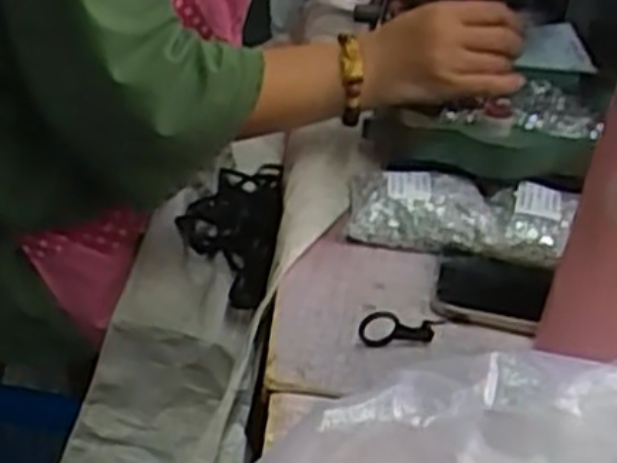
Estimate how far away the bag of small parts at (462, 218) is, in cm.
68.0
